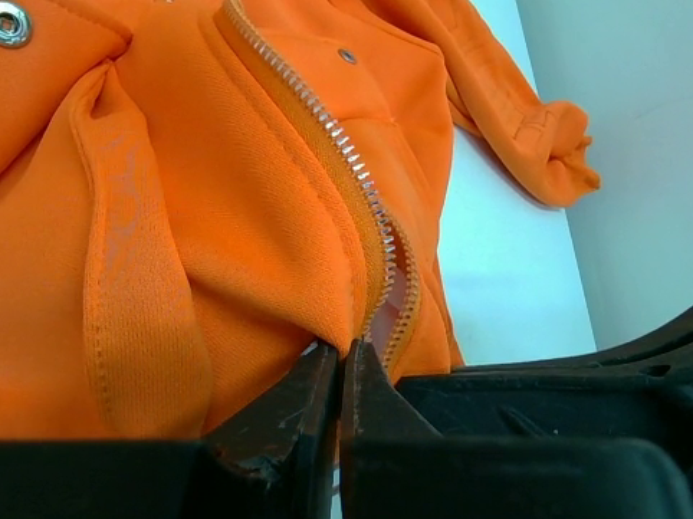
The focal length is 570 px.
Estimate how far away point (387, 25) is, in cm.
43.2
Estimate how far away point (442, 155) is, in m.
0.407
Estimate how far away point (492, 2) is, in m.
0.688
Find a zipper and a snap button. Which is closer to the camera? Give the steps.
Zipper: at (342, 153), depth ≈ 13.9 cm
Snap button: at (6, 22), depth ≈ 20.2 cm
Compare the depths: 13.9 < 20.2
Answer: zipper
